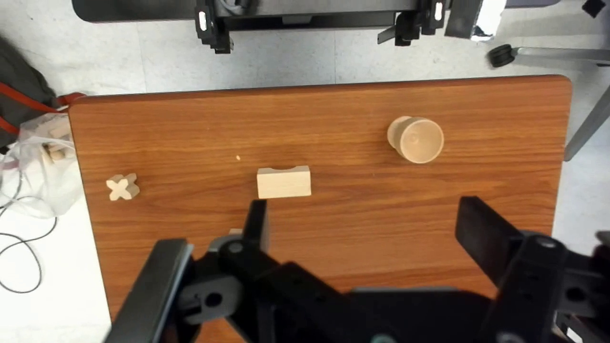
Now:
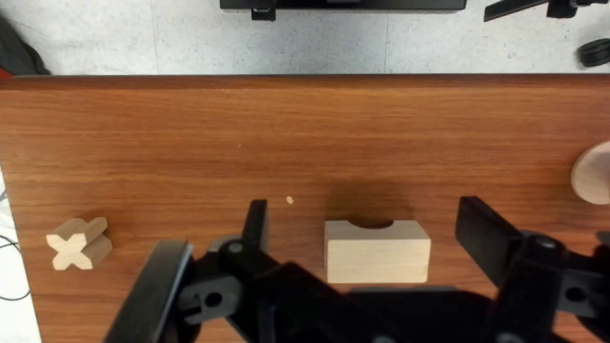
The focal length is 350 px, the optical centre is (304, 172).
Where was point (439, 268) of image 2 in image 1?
[323, 192]
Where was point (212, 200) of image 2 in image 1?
[195, 160]
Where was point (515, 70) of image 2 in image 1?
[440, 72]
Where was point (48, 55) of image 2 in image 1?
[51, 76]
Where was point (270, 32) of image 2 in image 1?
[239, 49]
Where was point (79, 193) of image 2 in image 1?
[120, 159]
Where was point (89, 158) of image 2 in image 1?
[126, 139]
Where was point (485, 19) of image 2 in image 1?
[378, 43]
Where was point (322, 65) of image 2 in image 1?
[284, 74]
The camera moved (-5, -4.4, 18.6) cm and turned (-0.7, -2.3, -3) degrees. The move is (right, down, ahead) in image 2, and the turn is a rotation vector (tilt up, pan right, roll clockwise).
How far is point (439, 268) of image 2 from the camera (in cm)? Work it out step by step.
Same point in image 1: (323, 192)
Lens distortion: small
Without the rotation = (323, 192) rotated by (0.7, 2.3, 3) degrees = (336, 189)
Parallax in x = 336 - 439 = -103 px
Pixels from centre = 336 - 304 = 32 px
Depth = (focal length × move right - pixels from centre × move ahead) / parallax = (350 × (-5) - 32 × 18.6) / (-103) = (-1750 - 595.2) / (-103) = -2345.2 / (-103) = 22.8 cm
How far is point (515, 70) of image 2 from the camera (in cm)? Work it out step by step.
Same point in image 1: (440, 72)
Lens distortion: small
Without the rotation = (440, 72) rotated by (0.7, 2.3, 3) degrees = (462, 73)
Parallax in x = 462 - 515 = -53 px
Pixels from centre = 462 - 304 = 158 px
Depth = (focal length × move right - pixels from centre × move ahead) / parallax = (350 × (-5) - 158 × 18.6) / (-53) = (-1750 - 2938.8) / (-53) = -4688.8 / (-53) = 88.5 cm
